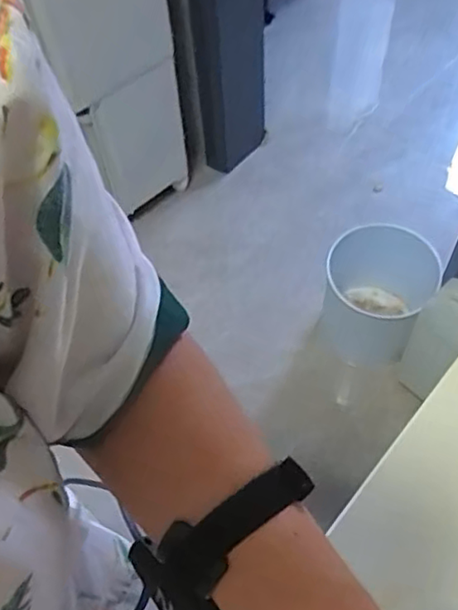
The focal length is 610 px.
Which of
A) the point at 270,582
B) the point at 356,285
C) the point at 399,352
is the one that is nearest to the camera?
the point at 270,582

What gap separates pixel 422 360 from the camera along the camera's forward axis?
1353 millimetres

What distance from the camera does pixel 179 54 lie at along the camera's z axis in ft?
5.265

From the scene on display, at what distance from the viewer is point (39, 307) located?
0.231 m

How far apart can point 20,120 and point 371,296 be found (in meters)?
1.435

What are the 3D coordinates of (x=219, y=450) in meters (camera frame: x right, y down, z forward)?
(-0.004, 0.073, 0.300)

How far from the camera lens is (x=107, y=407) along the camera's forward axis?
290 millimetres

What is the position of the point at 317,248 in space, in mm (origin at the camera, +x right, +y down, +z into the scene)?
(268, -159, 1831)

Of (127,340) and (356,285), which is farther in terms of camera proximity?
(356,285)

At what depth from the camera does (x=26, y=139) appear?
0.204 metres

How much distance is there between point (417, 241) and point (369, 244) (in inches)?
4.73

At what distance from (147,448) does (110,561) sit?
30.3 cm

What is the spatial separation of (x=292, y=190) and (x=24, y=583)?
5.529 feet

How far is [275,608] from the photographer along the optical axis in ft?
0.885

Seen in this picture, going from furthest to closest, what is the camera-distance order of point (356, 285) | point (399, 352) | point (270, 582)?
point (356, 285), point (399, 352), point (270, 582)

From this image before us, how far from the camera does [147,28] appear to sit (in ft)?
5.151

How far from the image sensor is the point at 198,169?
1804 millimetres

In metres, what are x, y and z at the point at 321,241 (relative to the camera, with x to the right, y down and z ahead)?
(0.279, -0.177, 1.819)

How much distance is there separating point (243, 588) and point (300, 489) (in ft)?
0.183

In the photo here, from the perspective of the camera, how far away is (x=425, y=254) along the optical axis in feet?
4.560

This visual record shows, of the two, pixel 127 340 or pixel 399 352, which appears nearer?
pixel 127 340

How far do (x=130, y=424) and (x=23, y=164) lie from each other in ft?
0.514
